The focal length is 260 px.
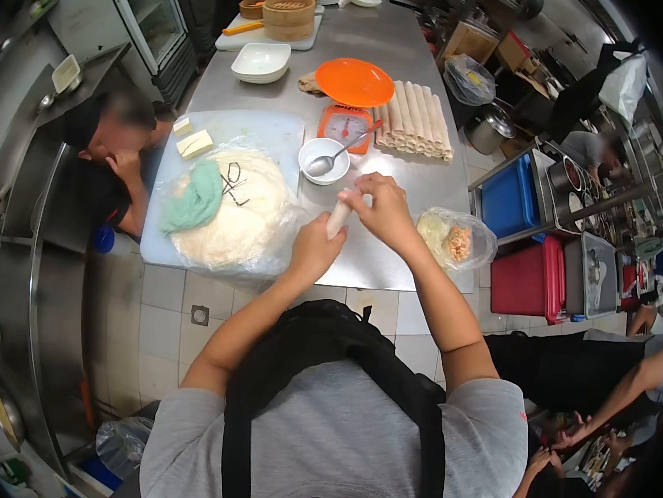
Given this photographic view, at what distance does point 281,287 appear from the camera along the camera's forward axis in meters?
0.346

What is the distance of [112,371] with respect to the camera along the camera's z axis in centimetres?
100.1

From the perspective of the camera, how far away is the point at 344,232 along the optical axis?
0.414m

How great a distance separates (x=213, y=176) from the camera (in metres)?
0.473

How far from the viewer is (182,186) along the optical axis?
45.8cm

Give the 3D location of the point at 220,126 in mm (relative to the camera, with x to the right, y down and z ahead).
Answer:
(-261, -295, 515)

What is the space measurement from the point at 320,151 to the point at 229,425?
1.690 feet

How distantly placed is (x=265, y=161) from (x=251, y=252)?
7.84 inches

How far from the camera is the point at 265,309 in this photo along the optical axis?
34.2 centimetres

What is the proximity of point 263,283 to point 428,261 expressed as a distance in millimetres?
323

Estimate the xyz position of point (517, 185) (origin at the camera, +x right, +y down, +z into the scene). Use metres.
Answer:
(0.994, -0.330, 1.054)

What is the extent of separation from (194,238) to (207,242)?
0.100ft

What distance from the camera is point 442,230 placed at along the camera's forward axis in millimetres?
523

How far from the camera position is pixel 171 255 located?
449 millimetres

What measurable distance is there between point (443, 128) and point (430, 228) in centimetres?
28.8

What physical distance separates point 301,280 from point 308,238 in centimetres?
6.6

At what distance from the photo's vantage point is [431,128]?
0.554 meters

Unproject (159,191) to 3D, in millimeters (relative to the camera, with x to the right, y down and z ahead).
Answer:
(-374, -126, 452)
